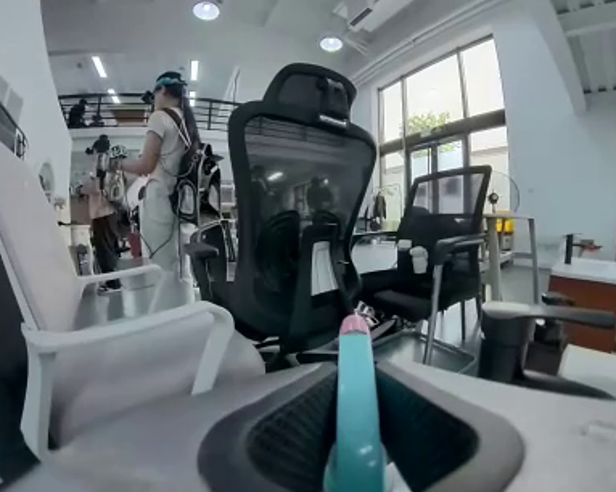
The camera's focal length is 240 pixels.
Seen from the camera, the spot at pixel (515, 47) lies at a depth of two hundred twenty-one centimetres.
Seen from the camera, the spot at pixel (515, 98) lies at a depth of two hundred forty-eight centimetres.
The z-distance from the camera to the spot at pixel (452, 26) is two hundred eighty centimetres.
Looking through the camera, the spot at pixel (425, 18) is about two hundred ninety-five centimetres away.
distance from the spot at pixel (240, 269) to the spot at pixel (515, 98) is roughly four hundred thirty-seven centimetres
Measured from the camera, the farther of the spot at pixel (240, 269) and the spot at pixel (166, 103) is the spot at pixel (166, 103).
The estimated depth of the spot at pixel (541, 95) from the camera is two hundred thirteen centimetres.
